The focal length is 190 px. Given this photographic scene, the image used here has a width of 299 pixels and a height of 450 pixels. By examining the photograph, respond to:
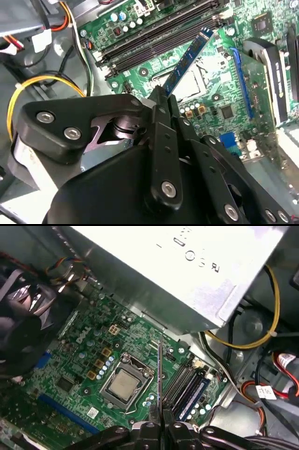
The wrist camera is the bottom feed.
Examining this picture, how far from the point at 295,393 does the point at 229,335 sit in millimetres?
105

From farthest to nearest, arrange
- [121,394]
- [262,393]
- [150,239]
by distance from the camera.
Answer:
[121,394]
[262,393]
[150,239]

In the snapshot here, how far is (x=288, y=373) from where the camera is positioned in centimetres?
20.4

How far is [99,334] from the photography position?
250mm

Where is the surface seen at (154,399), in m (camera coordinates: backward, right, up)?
(-0.248, 0.008, -0.078)

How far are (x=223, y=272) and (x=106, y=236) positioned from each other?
0.247 ft

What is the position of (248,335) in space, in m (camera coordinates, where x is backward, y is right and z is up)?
(-0.267, 0.144, 0.007)

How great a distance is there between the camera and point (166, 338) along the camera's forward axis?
25.4cm

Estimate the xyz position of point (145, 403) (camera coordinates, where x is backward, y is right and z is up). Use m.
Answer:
(-0.248, -0.005, -0.084)

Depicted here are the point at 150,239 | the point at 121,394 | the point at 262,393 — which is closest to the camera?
the point at 150,239

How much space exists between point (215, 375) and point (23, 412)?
9.25 inches

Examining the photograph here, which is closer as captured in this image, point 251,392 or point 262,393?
point 262,393

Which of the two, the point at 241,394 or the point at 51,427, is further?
the point at 241,394

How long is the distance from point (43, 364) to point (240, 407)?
0.901 feet

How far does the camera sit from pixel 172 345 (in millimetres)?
254

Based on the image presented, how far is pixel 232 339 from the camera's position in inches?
10.38

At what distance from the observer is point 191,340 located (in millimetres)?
262

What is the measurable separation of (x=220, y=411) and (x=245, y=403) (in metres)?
0.036

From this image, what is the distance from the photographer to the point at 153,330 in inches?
9.97

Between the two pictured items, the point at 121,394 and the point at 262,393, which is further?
the point at 121,394

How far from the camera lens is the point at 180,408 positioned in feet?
0.804

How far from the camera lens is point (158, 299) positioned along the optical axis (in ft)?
0.476

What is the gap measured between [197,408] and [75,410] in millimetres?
164
